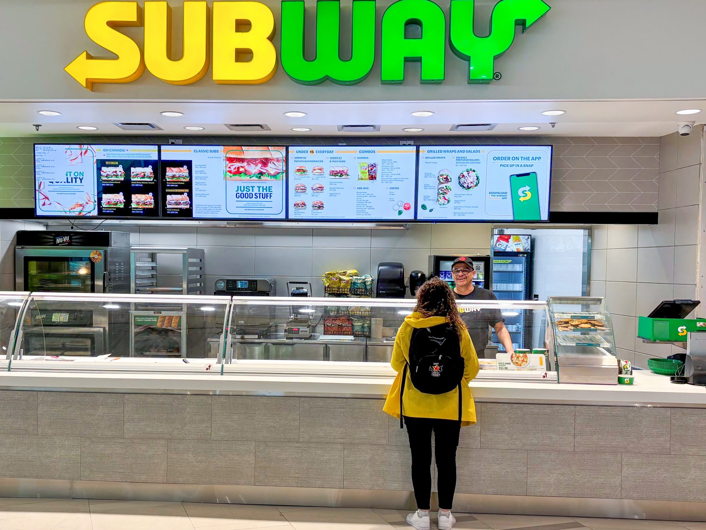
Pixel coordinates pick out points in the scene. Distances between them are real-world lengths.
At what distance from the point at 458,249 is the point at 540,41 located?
280 cm

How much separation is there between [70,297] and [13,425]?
2.80 ft

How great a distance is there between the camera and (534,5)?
4.30 metres

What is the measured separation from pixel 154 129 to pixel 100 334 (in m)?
1.91

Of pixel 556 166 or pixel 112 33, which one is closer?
pixel 112 33

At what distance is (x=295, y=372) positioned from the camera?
14.6 feet

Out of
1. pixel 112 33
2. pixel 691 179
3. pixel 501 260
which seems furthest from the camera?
pixel 501 260

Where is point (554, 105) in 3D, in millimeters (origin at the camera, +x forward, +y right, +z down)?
(4576, 1203, -949)

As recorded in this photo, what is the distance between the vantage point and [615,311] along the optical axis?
691cm

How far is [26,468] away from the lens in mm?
4361

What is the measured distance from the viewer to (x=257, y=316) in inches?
179

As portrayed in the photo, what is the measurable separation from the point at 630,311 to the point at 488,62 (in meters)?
3.28

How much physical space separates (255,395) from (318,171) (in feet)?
8.04

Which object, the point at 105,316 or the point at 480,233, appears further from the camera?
the point at 480,233

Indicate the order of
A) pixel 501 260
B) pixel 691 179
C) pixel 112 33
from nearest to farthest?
pixel 112 33, pixel 691 179, pixel 501 260

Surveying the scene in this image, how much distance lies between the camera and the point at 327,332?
4.64 metres

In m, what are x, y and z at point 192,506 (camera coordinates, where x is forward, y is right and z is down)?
(4.36, -0.97, 1.46)

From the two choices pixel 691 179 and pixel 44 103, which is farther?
pixel 691 179

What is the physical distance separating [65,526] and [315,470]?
1.45 meters

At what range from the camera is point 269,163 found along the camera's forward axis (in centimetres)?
624

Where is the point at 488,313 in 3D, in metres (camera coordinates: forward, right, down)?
(4.67, 0.84, 0.31)

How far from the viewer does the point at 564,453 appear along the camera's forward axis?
4.35 metres

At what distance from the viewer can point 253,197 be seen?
20.5 ft
